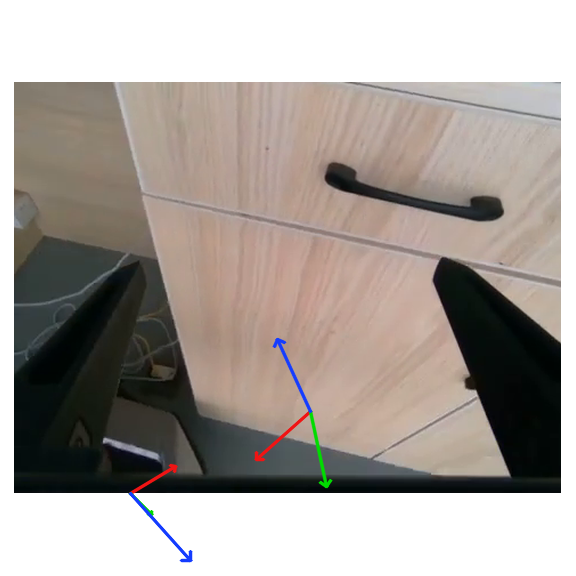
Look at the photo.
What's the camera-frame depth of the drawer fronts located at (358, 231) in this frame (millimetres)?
Looking through the camera, the drawer fronts located at (358, 231) are about 370 mm away.

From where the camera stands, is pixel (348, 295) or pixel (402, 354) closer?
Comparing how far pixel (348, 295) and pixel (402, 354) are from the camera, the nearer is pixel (348, 295).

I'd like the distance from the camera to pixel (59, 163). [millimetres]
In this image, the depth of pixel (59, 163) is roughly 1016 mm.

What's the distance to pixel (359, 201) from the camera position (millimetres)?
The camera sees pixel (359, 201) at a depth of 340 mm.

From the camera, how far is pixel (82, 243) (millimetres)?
The camera sees pixel (82, 243) at a depth of 1316 mm.

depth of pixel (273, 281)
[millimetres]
The image puts pixel (273, 281) at a depth of 461 mm.

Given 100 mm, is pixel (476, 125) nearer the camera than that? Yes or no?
No

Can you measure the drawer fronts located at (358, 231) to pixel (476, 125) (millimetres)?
In the real scene, the drawer fronts located at (358, 231) and pixel (476, 125) are separated by 133 mm, point to point.

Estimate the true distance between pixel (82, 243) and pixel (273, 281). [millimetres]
Taking depth into account, pixel (82, 243) and pixel (273, 281) are 1134 mm apart.

